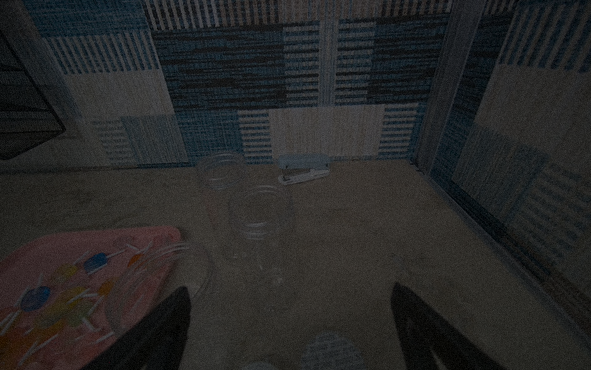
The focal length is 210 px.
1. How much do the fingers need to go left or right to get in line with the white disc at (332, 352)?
Right: 3.3 cm
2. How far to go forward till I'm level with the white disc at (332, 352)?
~3.5 cm
